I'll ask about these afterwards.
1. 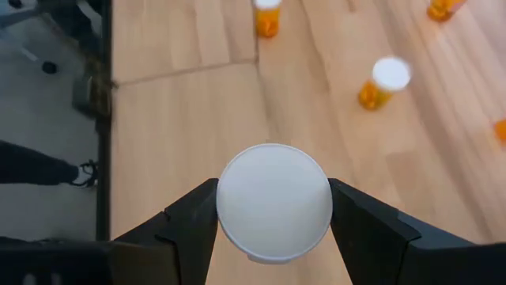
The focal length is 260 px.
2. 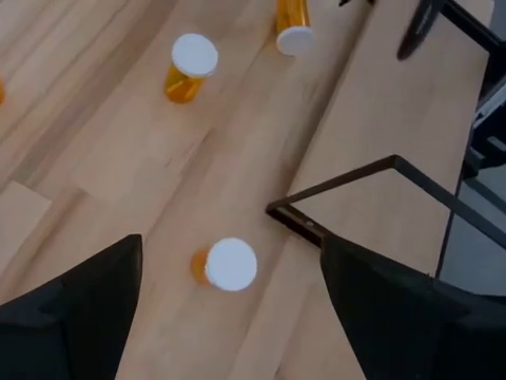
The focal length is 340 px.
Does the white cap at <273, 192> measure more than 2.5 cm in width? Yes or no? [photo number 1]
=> Yes
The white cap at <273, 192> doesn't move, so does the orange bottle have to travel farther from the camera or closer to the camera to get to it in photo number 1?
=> closer
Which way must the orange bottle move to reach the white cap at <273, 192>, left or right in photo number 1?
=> left
